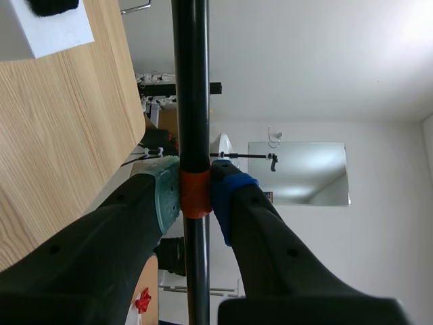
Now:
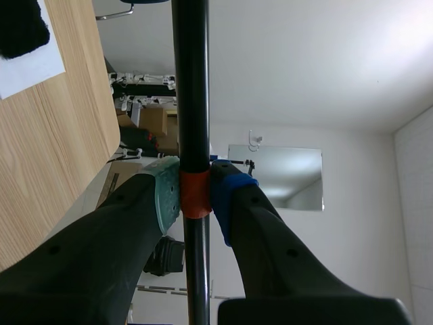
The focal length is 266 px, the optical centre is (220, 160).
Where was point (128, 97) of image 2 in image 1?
[147, 98]
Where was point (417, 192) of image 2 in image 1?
out of view
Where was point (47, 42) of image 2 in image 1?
[76, 7]
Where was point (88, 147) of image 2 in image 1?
[115, 131]
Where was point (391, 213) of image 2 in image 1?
[423, 207]
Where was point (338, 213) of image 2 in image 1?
[365, 208]
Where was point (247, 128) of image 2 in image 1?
[266, 125]
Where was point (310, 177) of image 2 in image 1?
[334, 172]
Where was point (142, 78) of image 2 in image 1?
[160, 78]
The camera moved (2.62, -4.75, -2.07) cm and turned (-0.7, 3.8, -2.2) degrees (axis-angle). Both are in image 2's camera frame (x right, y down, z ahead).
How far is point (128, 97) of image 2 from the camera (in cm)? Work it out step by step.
Match in image 1: (147, 98)
Lens distortion: small
Corrected for the turn = (147, 98) rotated by (0.7, -3.8, 2.2) degrees = (130, 90)
Disparity in y = 90 - 97 = -7 px, too small to triangulate
Depth: about 204.1 cm
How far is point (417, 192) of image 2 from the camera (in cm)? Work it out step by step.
Match in image 1: out of view, so can't triangulate
Depth: about 225.6 cm
